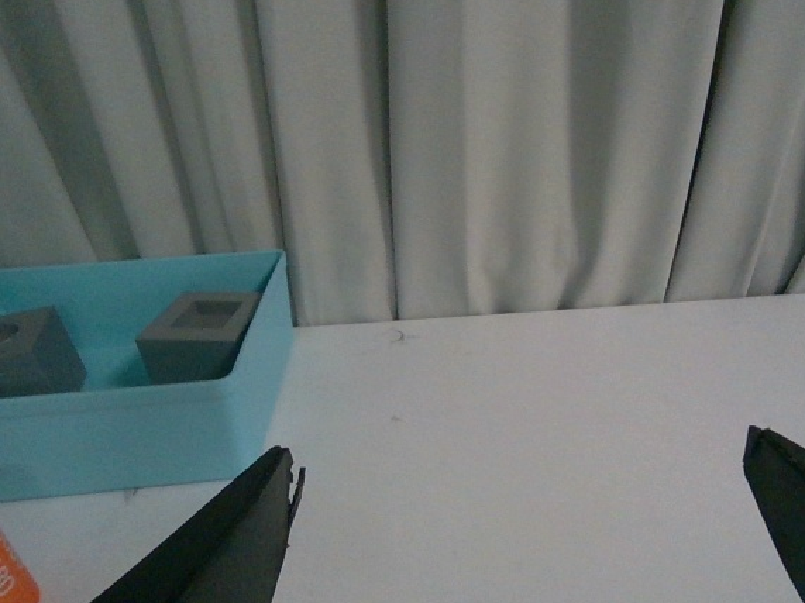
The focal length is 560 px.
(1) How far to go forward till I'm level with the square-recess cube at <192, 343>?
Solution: 32.9 cm along the approach axis.
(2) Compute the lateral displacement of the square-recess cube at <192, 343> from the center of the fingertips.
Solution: Close to 23.1 cm left.
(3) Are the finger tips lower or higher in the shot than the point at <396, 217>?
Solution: In the shot, the finger tips appear lower than the point at <396, 217>.
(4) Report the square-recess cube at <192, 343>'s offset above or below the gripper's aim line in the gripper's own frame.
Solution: Go 18.3 cm down.
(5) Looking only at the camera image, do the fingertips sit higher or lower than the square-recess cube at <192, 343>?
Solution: In the camera image, the fingertips appear lower than the square-recess cube at <192, 343>.
